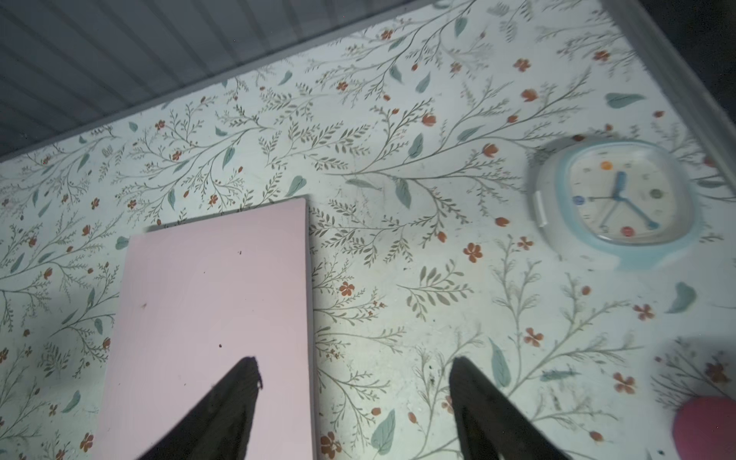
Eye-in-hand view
Question for the scene: gripper goes 30 cm ahead in its facing direction — is the small clock still beyond it? Format: JSON
=> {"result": false}
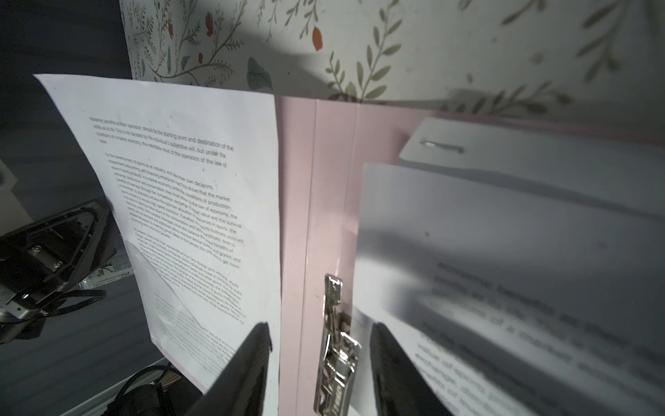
Question for the scene: gripper goes 14 cm ahead in its facing direction — is the sheet located at 178,146 still beyond it? Format: JSON
=> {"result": false}
